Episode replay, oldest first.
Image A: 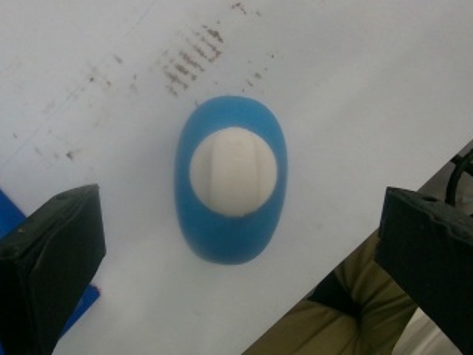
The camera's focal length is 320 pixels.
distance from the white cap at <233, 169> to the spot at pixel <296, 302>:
251 mm
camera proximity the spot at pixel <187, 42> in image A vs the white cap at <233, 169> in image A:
The white cap at <233, 169> in image A
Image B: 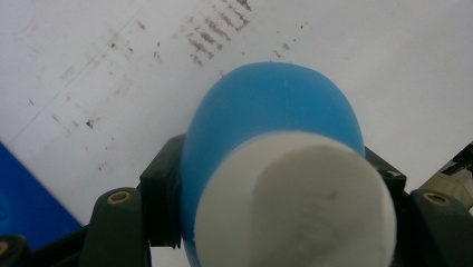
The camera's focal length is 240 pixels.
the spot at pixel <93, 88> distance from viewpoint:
224 mm
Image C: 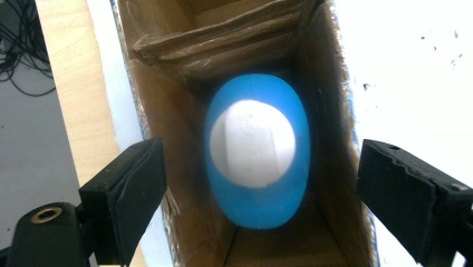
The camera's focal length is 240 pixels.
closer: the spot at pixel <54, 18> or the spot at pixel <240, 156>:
The spot at pixel <240, 156>
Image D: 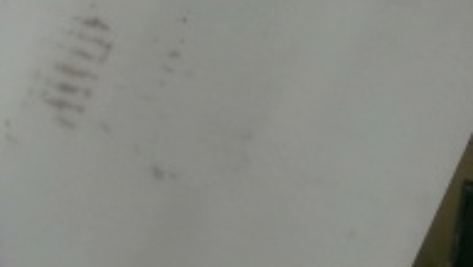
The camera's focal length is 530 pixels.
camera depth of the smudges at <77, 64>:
335 mm
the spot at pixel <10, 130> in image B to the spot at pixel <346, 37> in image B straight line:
325 mm
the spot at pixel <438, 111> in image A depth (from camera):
319 mm
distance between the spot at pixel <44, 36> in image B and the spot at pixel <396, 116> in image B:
335 mm
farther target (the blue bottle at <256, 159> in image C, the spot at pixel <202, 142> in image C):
The spot at pixel <202, 142> in image C
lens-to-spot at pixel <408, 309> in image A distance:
454 mm
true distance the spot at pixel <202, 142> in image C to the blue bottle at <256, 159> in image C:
116 mm
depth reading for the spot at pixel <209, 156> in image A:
112 mm
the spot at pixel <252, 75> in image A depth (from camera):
306 mm
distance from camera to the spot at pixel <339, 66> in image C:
110 mm
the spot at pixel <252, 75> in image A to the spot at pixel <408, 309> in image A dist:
382 mm
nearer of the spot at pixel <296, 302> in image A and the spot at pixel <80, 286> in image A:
The spot at pixel <80, 286> in image A
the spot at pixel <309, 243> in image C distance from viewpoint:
186 mm
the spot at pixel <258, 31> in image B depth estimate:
220 mm
